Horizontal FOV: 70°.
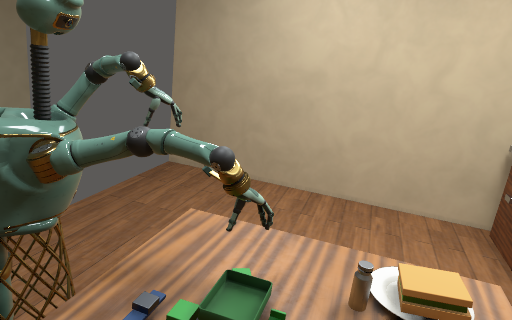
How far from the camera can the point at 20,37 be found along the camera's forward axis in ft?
16.79

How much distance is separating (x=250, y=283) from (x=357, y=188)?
354.8cm

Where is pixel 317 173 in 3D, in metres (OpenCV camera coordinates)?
(0.724, 0.159, 4.344)

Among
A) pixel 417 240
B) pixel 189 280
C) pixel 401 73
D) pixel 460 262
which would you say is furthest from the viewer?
pixel 401 73

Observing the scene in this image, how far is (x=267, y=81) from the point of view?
427.3cm

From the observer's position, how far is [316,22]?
12.979 ft

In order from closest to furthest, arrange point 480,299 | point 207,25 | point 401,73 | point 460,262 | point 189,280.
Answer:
point 189,280
point 480,299
point 460,262
point 401,73
point 207,25

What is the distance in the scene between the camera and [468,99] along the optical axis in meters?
3.68

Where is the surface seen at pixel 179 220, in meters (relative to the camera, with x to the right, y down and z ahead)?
(-0.261, 0.206, 1.257)

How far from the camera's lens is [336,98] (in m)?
4.08

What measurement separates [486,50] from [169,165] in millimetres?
3725

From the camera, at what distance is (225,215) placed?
353.4 cm

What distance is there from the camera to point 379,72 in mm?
3877

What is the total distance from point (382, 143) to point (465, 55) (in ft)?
3.79

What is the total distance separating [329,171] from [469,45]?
6.167 ft

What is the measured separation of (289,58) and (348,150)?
1229 mm

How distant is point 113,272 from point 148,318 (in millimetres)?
200

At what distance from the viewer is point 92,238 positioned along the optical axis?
2.87 metres

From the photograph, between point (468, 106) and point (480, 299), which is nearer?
point (480, 299)

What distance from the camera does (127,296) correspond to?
86.0cm

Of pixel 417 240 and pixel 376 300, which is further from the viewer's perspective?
pixel 417 240

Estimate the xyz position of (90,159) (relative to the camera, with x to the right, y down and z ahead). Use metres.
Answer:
(-0.386, -0.001, 0.860)
